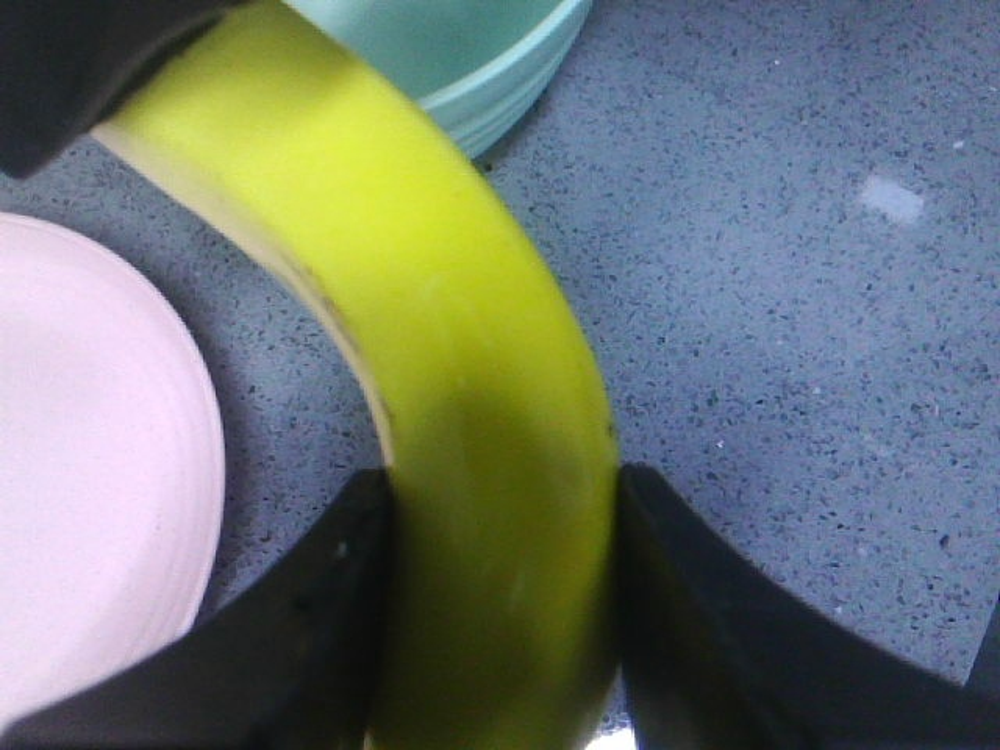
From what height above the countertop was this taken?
0.252 meters
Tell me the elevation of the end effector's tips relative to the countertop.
0.131 meters
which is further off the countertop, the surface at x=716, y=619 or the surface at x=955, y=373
the surface at x=716, y=619
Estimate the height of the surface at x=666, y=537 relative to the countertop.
0.160 meters
